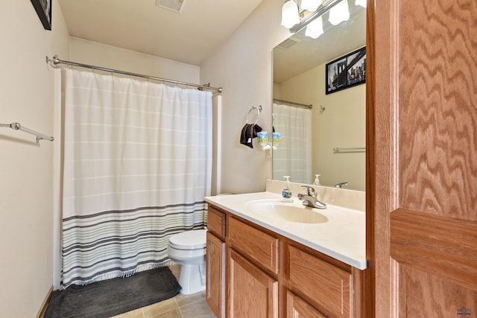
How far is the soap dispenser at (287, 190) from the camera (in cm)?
146.0
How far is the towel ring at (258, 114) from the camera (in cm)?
190.7
